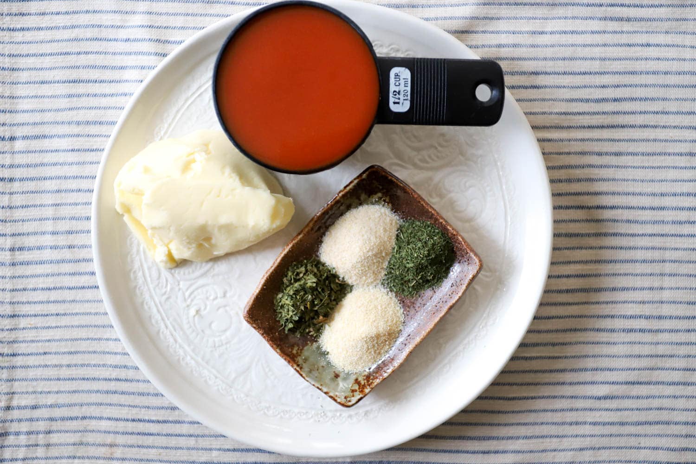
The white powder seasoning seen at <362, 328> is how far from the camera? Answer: 317 millimetres
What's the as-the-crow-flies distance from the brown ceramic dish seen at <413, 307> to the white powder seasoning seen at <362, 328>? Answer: 30 millimetres
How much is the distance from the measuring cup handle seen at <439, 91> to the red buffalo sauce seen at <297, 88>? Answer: 61 millimetres
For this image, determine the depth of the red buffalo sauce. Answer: 270 millimetres
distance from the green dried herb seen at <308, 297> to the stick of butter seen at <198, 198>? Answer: 70 millimetres
